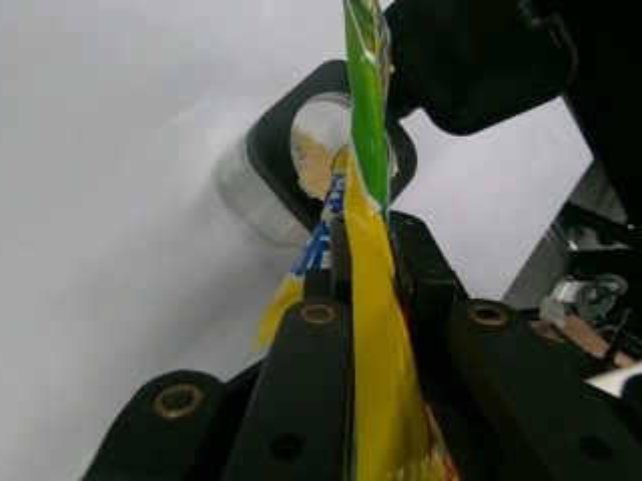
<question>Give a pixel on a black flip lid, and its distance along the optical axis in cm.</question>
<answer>x=478, y=61, 19.1 cm</answer>
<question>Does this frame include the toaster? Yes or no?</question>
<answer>no</answer>
